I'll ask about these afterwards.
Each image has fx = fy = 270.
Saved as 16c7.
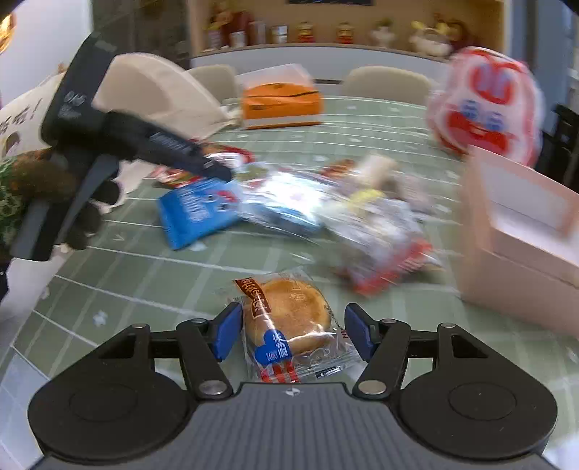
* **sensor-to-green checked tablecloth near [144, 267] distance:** 8.4 inches.
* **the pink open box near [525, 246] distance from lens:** 5.2 inches.
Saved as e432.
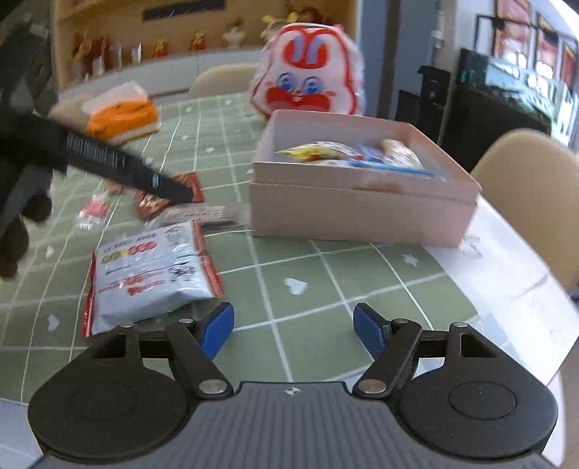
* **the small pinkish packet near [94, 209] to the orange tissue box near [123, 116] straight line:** 11.3 inches.
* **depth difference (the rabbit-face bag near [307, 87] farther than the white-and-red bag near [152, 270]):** 9.6 inches.
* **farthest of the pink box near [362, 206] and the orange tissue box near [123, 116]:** The orange tissue box.
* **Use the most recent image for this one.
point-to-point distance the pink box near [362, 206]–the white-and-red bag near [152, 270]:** 6.5 inches.
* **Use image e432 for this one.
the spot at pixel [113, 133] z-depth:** 16.5 inches.
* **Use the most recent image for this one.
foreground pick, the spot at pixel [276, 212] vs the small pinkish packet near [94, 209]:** The spot at pixel [276, 212].
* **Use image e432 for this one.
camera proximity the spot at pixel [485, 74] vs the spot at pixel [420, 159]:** The spot at pixel [420, 159].
